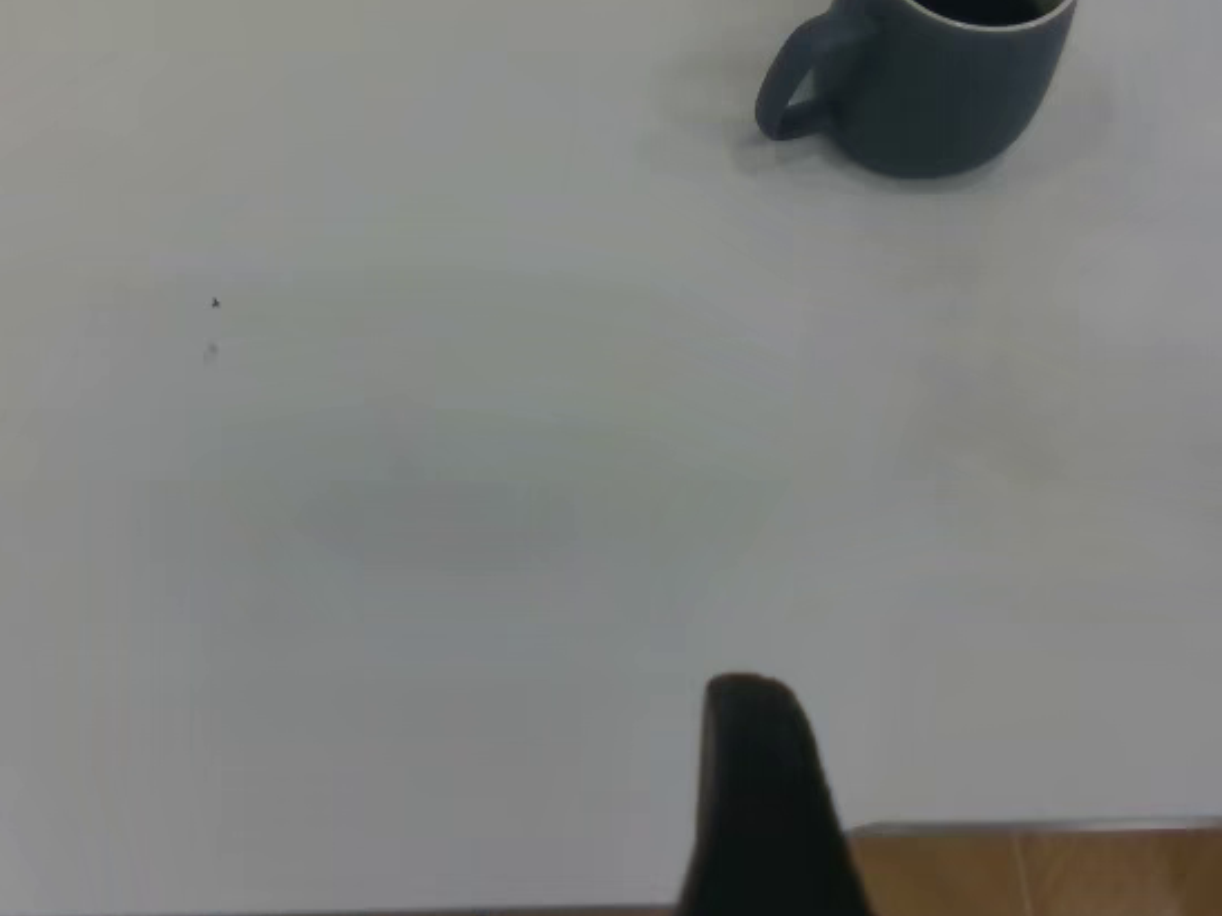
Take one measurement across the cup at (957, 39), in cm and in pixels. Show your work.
True size ≈ 8.8 cm
Edge pixels: (834, 1), (1054, 69)
Size in pixels = √((1054 - 834)² + (69 - 1)²) = 230 px
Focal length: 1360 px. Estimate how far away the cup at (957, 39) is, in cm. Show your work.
Distance = focal length · true size / size in pixels = 1360 · 8.8 / 230 = 52.0 cm
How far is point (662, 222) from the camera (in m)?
0.576
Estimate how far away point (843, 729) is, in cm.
48.8
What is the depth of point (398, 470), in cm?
52.7
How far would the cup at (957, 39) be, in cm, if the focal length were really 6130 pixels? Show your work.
Distance = focal length · true size / size in pixels = 6130 · 8.8 / 230 = 234.5 cm
